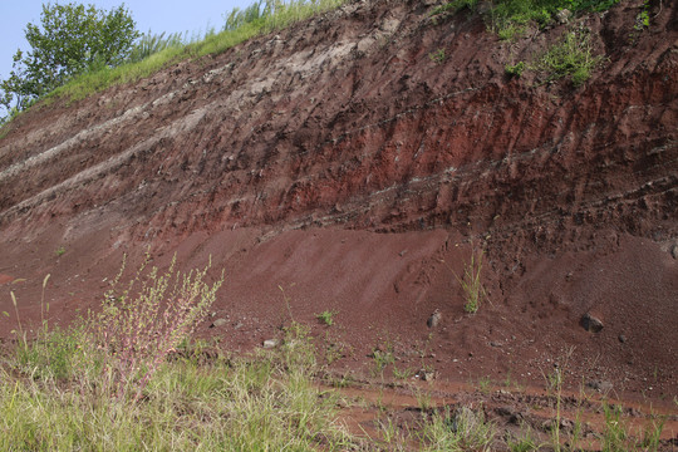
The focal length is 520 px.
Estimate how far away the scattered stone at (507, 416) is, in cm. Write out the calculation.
Endpoints: (494, 408), (521, 420)
True size ≈ 18.0 cm
Apparent size = √((521 − 494)² + (420 − 408)²) = 30 px
Depth = focal length × true size ÷ apparent size = 520 × 18.0 ÷ 30 = 312.0 cm
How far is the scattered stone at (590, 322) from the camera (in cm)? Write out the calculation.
Endpoints: (581, 317), (602, 328)
True size ≈ 20.6 cm
Apparent size = √((602 − 581)² + (328 − 317)²) = 24 px
Depth = focal length × true size ÷ apparent size = 520 × 20.6 ÷ 24 = 446.3 cm
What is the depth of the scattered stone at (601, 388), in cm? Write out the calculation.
Endpoints: (586, 384), (613, 388)
True size ≈ 20.0 cm
Apparent size = √((613 − 586)² + (388 − 384)²) = 27 px
Depth = focal length × true size ÷ apparent size = 520 × 20.0 ÷ 27 = 385.2 cm
